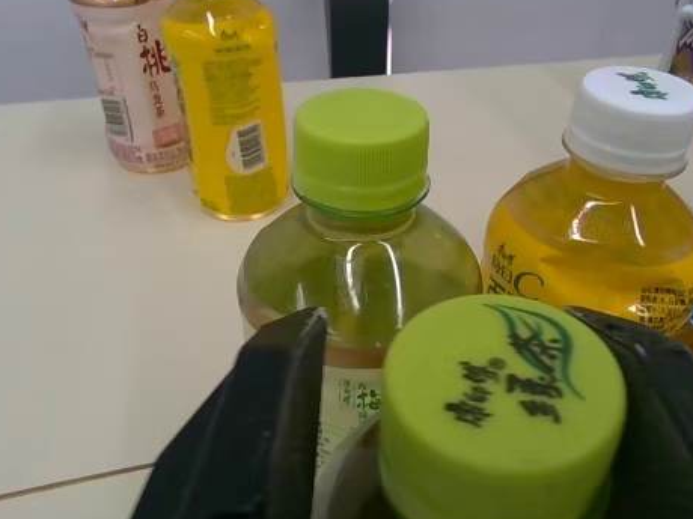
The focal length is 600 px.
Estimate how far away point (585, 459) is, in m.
0.063
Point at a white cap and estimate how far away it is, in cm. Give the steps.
Position in the image: (631, 122)
Edge pixels: (575, 103), (692, 137)
Span in the image = √((692 − 575)² + (137 − 103)²) = 122 px
Physical span ≈ 2.8 cm
Depth = focal length × physical span / span in the image = 600 × 2.8 / 122 = 13.8 cm
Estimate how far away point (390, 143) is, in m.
0.119
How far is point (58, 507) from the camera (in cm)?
21.8
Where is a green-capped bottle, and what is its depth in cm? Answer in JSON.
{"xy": [458, 509], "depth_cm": 6.5}
